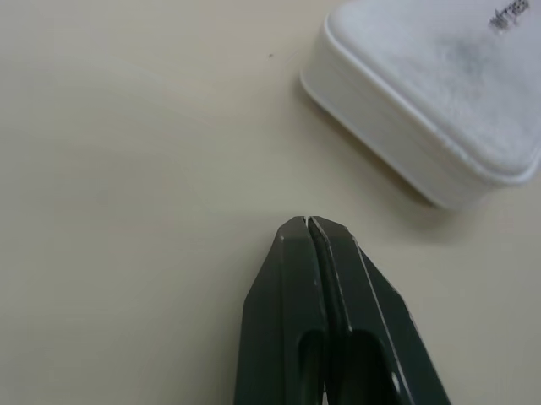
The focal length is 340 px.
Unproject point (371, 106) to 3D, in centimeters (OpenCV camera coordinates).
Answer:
(3.2, -3.1, 10.6)

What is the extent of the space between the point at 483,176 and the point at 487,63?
0.040 metres

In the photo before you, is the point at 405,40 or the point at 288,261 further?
the point at 405,40

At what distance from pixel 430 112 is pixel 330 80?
0.033 metres

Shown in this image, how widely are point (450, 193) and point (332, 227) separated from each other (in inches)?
2.03

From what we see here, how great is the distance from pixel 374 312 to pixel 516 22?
0.427 ft

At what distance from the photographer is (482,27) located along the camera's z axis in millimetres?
115

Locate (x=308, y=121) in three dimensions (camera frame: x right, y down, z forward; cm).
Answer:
(1.4, -3.0, 12.2)

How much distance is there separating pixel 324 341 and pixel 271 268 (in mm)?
18

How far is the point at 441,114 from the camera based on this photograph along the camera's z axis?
0.094 meters

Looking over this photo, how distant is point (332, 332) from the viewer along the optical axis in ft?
0.191

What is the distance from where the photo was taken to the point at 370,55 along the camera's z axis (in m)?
0.099

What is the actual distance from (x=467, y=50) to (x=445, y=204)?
0.167 feet

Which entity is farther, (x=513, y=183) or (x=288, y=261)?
(x=513, y=183)

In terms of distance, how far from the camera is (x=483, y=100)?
99 millimetres

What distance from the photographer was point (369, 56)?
99 millimetres

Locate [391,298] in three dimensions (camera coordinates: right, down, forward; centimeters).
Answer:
(2.3, 1.8, 6.2)

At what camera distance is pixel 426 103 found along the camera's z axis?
9.6 centimetres

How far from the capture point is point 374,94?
0.102 metres

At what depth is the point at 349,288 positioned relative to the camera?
6.2cm
